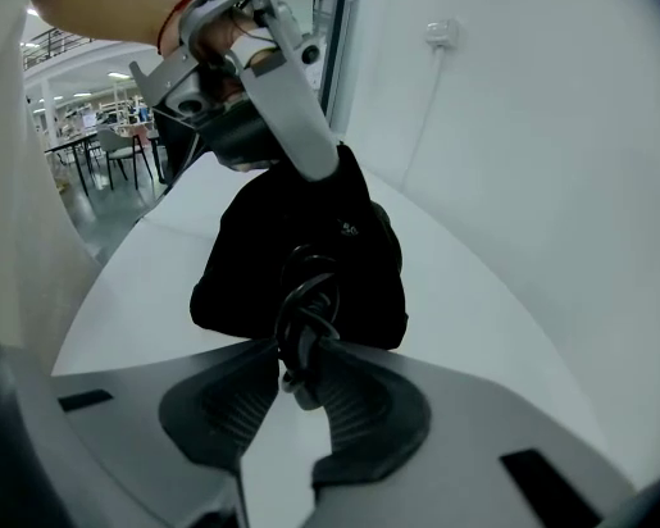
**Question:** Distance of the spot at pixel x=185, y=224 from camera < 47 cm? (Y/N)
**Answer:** Y.

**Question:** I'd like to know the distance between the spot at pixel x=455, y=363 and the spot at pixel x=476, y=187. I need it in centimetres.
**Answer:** That's roughly 43.2 cm.

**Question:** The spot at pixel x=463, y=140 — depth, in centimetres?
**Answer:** Around 39.9 cm.

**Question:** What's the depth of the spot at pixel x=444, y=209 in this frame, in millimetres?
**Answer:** Roughly 501 mm from the viewpoint.

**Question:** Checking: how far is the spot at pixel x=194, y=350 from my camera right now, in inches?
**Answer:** Close to 5.3 in.

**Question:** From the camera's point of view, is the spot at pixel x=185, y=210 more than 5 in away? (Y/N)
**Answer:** Y.

